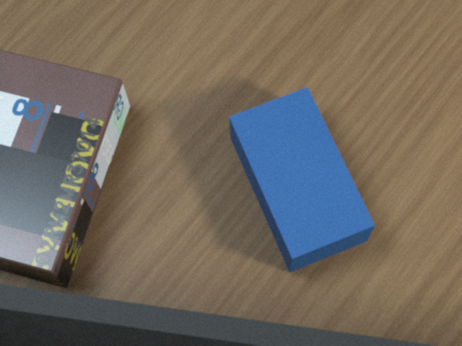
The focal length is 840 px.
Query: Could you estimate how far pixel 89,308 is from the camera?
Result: Relative to the camera, pixel 89,308 sits at a depth of 23.5 centimetres.
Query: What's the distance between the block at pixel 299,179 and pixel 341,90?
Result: A string stretched from the block at pixel 299,179 to pixel 341,90 would measure 6.1 centimetres.
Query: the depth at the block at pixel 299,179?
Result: The range from the camera to the block at pixel 299,179 is 34.8 centimetres.
